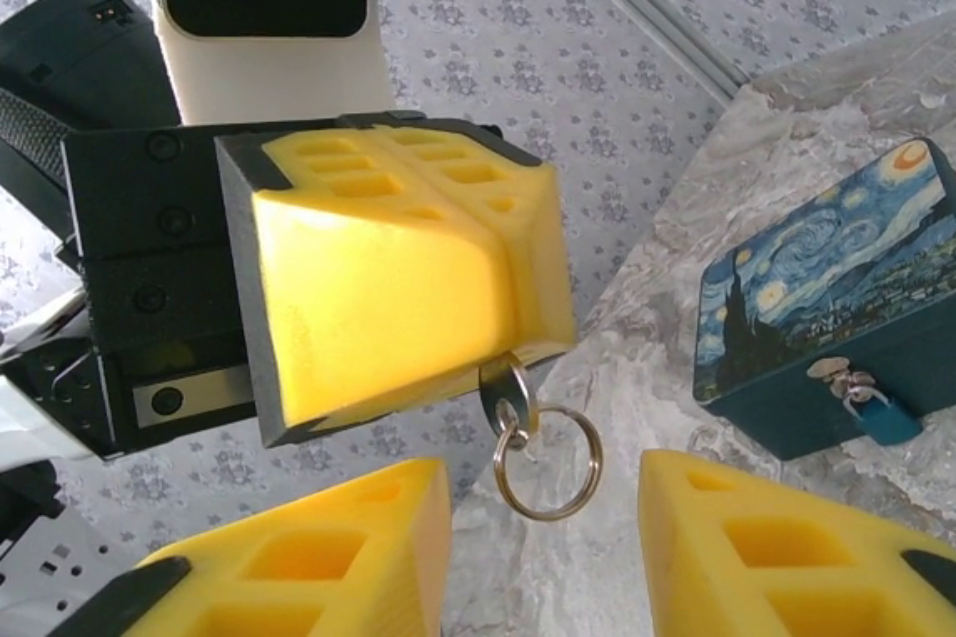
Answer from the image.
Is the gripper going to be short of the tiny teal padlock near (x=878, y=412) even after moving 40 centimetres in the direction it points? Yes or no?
No.
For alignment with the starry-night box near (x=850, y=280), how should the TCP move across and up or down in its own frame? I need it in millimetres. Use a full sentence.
The in-plane displacement from the gripper axis to the starry-night box near (x=850, y=280) amounts to 164 millimetres to the right and 100 millimetres down.
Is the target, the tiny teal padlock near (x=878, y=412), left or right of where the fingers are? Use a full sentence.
The lateral correction needed for the tiny teal padlock near (x=878, y=412) is to the right.
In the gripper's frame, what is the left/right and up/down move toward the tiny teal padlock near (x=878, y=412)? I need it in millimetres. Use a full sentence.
The alignment correction needed for the tiny teal padlock near (x=878, y=412) in the gripper's frame is 179 millimetres to the right and 161 millimetres down.
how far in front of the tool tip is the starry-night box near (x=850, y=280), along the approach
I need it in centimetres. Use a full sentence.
The approach depth from the fingertips to the starry-night box near (x=850, y=280) is about 23 centimetres.
